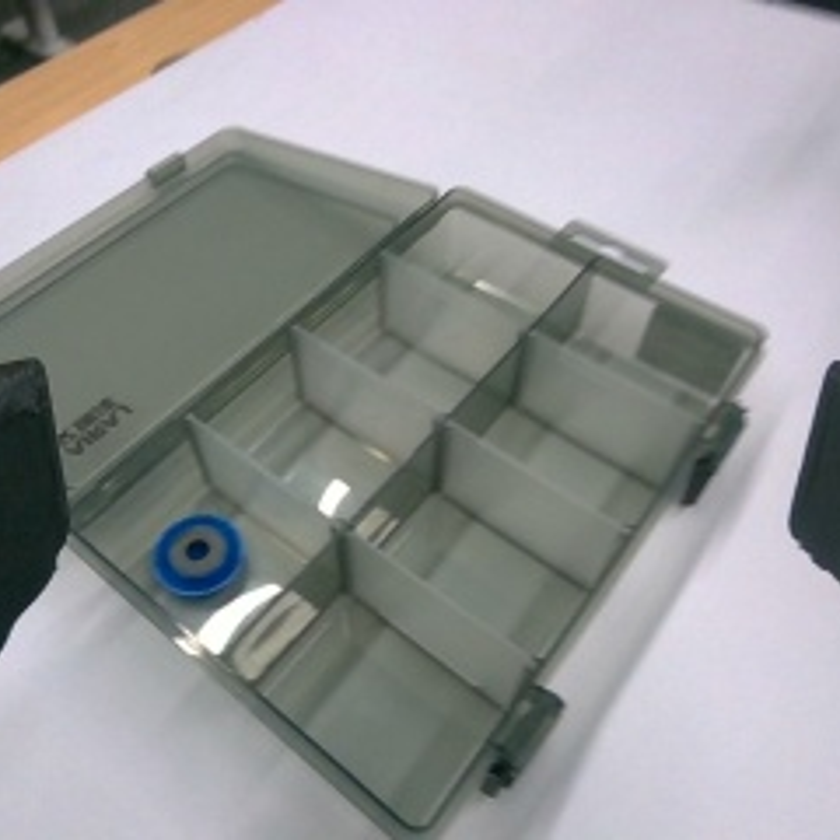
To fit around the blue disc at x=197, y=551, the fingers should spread 1.1 inches.
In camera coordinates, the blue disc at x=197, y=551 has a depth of 9.8 inches.
